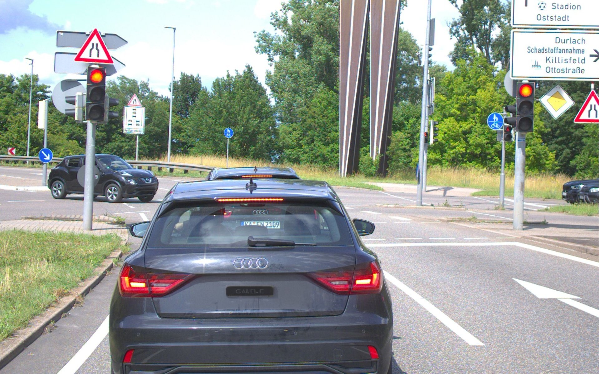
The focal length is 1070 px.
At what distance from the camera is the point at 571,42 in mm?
23758

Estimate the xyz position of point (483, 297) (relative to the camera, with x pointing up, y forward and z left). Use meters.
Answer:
(-1.31, 12.31, -2.15)

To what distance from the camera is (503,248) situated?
1872 cm

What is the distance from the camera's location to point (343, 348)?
19.8ft

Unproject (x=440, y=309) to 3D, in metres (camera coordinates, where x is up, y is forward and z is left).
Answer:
(-1.30, 11.10, -1.48)

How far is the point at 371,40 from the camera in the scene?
64.8 m

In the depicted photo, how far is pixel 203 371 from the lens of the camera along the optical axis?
6.06 meters

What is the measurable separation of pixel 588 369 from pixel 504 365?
63cm

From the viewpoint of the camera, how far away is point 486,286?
524 inches

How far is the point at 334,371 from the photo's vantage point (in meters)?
6.01

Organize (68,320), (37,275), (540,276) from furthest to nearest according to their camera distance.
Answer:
(540,276) → (37,275) → (68,320)

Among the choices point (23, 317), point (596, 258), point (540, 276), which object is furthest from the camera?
point (596, 258)

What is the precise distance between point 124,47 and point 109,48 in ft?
1.05

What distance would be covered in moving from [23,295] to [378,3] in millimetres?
55895

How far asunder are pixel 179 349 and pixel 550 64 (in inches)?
754

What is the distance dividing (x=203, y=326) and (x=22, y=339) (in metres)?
3.35

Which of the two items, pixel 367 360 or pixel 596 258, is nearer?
pixel 367 360

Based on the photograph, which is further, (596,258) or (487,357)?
(596,258)

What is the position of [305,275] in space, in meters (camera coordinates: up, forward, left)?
(-0.53, 6.16, -0.04)

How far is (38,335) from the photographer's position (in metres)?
9.06

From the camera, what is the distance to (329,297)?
6128 mm

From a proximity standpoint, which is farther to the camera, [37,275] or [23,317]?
[37,275]

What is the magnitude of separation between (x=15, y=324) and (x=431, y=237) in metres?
13.0
